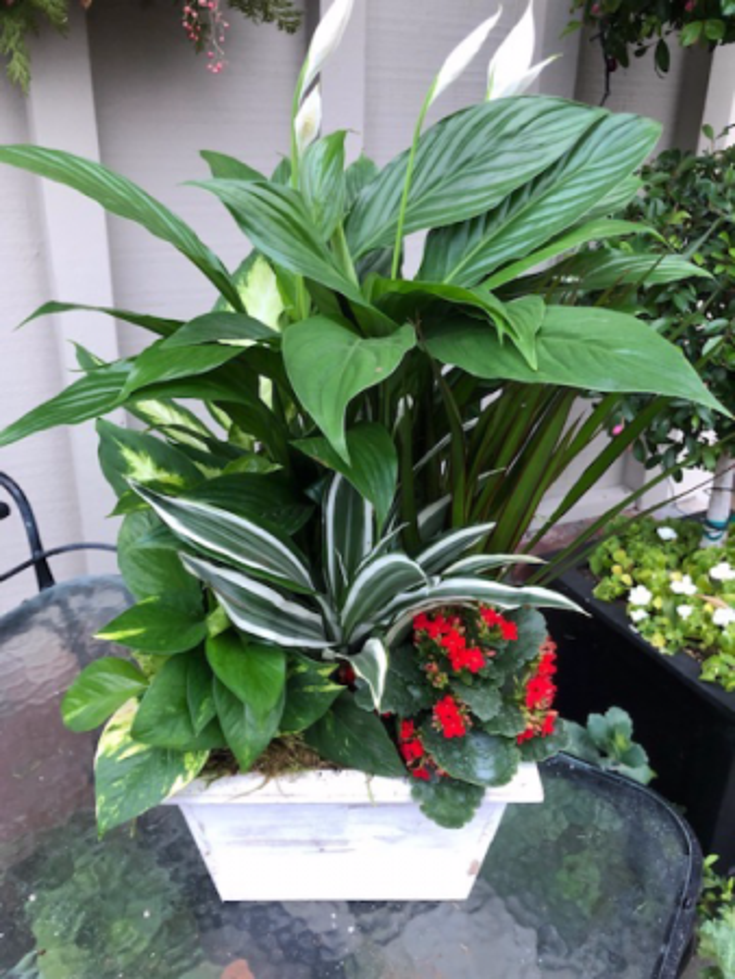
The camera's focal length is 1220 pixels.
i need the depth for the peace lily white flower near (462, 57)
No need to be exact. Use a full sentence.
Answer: The peace lily white flower near (462, 57) has a depth from the camera of 80 cm.
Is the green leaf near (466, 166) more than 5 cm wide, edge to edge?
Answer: yes
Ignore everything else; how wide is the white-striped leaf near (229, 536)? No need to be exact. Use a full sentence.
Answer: The true width of the white-striped leaf near (229, 536) is 3 cm.
